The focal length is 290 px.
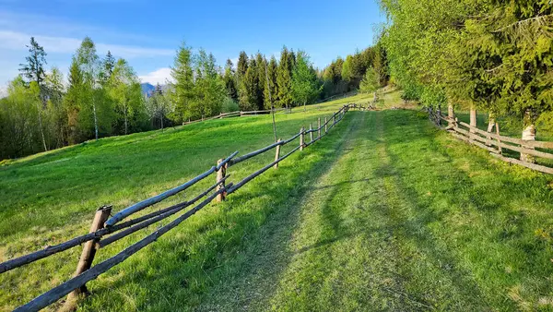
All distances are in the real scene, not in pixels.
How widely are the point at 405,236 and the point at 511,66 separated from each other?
6332 millimetres

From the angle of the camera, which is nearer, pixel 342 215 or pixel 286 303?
pixel 286 303

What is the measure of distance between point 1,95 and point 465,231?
206ft

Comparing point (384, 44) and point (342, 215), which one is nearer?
point (342, 215)

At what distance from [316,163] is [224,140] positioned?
14.3m

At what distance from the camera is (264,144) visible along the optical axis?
21172mm

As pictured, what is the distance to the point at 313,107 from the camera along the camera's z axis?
55.2m

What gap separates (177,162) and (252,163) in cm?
561

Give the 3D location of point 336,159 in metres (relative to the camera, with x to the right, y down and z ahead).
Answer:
(2.79, 0.15, 13.52)

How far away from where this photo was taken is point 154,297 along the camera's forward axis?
437cm

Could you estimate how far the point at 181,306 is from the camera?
4211 mm

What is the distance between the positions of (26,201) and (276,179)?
33.4 ft

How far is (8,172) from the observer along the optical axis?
20.8 meters

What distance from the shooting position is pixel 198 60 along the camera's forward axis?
148ft

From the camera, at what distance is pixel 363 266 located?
4902 millimetres

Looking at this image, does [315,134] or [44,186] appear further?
[315,134]

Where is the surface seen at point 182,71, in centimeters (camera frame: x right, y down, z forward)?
(-1321, -1179, 4091)

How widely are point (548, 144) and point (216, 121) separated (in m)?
35.1

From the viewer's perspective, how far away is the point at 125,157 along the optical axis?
70.0ft

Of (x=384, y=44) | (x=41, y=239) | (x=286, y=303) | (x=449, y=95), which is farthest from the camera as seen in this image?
(x=384, y=44)

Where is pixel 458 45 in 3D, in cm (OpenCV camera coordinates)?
(578, -350, 930)

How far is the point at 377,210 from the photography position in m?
7.09

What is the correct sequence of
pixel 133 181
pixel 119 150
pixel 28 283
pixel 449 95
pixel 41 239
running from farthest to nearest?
pixel 119 150 → pixel 133 181 → pixel 449 95 → pixel 41 239 → pixel 28 283
